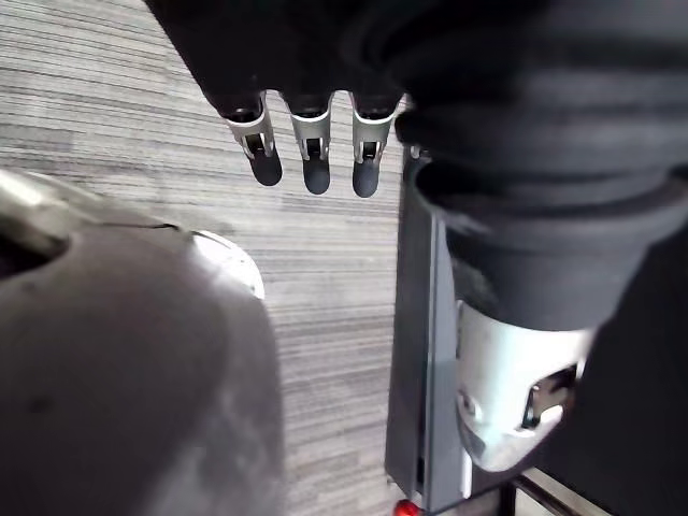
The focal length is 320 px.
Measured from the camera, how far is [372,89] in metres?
0.096

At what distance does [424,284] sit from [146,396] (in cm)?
55.7

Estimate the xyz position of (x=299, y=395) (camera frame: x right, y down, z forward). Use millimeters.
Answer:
(-108, 254, 660)

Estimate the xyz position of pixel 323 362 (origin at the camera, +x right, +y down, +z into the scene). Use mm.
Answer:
(-63, 195, 679)

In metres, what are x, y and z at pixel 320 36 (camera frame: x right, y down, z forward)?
(-0.007, -0.050, 0.071)

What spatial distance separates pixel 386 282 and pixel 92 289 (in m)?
0.622

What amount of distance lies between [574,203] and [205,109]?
62.1 cm

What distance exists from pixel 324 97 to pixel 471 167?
0.079 meters

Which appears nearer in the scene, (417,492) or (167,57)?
(167,57)

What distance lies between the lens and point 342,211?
66.8 cm

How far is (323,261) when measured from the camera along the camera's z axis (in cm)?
66.1

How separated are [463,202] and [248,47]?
0.064m

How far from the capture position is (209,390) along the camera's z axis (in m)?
0.137

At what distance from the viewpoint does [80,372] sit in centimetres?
10.5

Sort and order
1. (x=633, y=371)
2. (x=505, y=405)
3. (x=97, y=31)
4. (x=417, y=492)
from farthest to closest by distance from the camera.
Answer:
(x=417, y=492) → (x=633, y=371) → (x=97, y=31) → (x=505, y=405)

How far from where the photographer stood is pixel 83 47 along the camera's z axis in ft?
1.553

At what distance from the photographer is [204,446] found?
0.417 ft

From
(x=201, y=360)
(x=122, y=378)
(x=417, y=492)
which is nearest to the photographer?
(x=122, y=378)

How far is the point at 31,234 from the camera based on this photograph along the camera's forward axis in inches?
5.74

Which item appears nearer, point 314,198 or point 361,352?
point 314,198

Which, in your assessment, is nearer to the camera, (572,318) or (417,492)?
(572,318)

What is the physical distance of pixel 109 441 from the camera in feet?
0.321
